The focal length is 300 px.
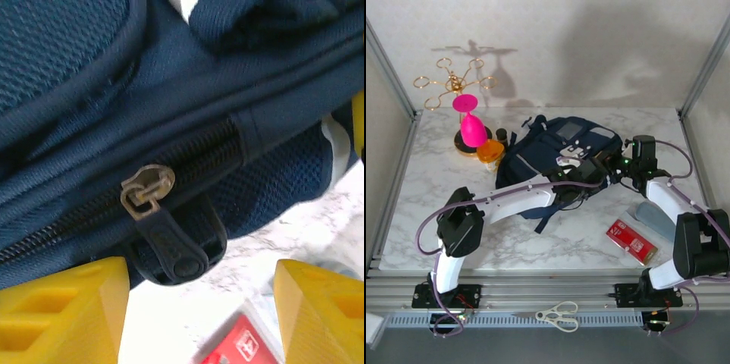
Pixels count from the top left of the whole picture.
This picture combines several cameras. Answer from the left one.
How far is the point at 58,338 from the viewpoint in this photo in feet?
0.179

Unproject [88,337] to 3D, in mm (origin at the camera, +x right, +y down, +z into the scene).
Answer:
(-20, 34, 66)

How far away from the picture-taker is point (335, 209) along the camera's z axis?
306 mm

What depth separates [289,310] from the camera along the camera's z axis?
79 millimetres

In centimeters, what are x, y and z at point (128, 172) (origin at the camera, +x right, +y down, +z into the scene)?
(-1.4, -0.3, 8.1)

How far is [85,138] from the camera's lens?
78 mm

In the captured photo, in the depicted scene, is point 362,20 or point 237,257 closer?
point 362,20

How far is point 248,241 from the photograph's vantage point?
261mm

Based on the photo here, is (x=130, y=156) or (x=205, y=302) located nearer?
(x=130, y=156)

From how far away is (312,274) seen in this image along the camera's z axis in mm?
77

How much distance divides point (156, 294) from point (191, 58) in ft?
0.616

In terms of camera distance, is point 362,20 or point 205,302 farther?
point 205,302

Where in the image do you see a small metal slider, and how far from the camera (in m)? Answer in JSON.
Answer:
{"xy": [147, 190], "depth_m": 0.082}

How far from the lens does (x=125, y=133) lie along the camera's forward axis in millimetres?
79

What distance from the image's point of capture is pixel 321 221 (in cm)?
29.9

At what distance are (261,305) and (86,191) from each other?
23.8 cm

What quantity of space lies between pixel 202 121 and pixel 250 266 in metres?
0.211

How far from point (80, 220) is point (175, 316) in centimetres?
18.0
